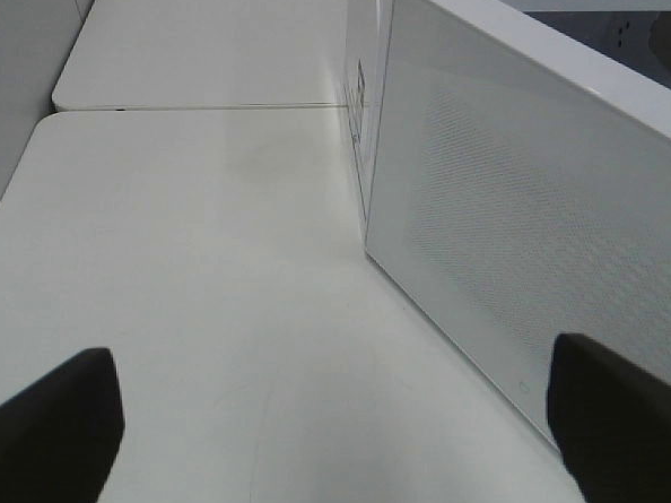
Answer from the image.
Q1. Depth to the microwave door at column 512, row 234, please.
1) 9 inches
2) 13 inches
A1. 2) 13 inches

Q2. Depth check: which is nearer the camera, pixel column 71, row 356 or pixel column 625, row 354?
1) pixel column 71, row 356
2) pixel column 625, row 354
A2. 2) pixel column 625, row 354

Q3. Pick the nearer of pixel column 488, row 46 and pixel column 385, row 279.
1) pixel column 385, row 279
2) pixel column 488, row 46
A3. 2) pixel column 488, row 46

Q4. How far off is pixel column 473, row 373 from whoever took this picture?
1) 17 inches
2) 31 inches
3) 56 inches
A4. 1) 17 inches

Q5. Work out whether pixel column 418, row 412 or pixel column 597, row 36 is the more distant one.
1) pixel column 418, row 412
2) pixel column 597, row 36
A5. 2) pixel column 597, row 36

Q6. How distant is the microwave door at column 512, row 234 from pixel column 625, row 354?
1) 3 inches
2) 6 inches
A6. 1) 3 inches

